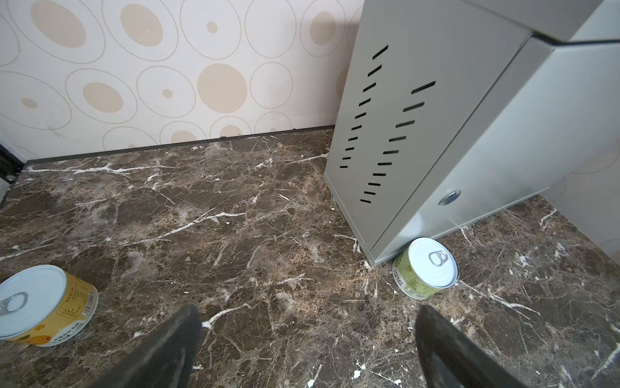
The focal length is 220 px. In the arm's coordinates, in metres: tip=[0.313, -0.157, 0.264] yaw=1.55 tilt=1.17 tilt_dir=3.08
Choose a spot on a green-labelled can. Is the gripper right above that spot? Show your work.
Green-labelled can: at (425, 271)
Spot straight below the gripper: (284, 366)
Error right in the image ≈ 0.203 m
Error up in the image ≈ 0.103 m
Image right, in the arm's axes = (cos(yaw), sin(yaw)) = (cos(1.55), sin(1.55)) = (0.021, 1.000)
Image up, in the arm's axes = (-sin(yaw), cos(yaw)) = (-1.000, 0.021)
Move = error right * image right + error up * image up = 0.203 * (0.021, 1.000) + 0.103 * (-1.000, 0.021) = (-0.099, 0.205) m
Target = tip + move = (0.313, -0.157) + (-0.099, 0.205) = (0.214, 0.048) m
Length of the move = sqrt((-0.099)^2 + 0.205^2) = 0.228 m
Lined up (within 0.02 m)? 0.228 >= 0.02, so no
